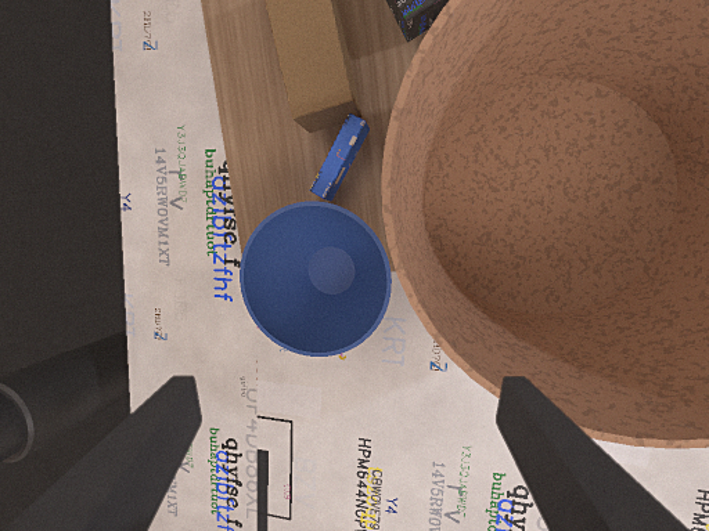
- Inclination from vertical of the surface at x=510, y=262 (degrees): 90°
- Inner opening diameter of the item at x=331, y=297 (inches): 4 inches
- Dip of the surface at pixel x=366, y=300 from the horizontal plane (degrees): 57°
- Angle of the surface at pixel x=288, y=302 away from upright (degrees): 34°
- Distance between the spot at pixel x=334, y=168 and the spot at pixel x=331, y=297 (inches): 4 inches
